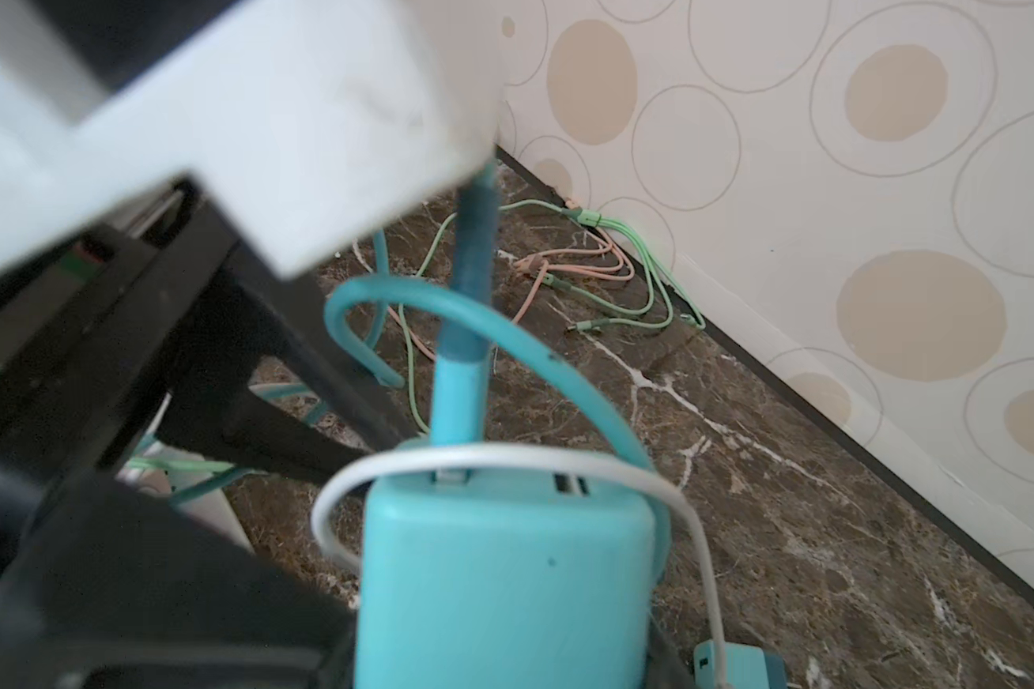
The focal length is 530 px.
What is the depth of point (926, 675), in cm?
35.0
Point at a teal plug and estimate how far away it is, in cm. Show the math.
Location: (510, 562)
Edge pixels: (357, 632), (645, 653)
Span in pixels = sqrt((645 - 357)**2 + (653 - 632)**2) = 289 px
Real span ~ 3.9 cm
Distance from the camera = focal length * real span / span in pixels = 530 * 3.9 / 289 = 7.2 cm
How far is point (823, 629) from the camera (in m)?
0.35
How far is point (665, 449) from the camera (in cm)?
41.0
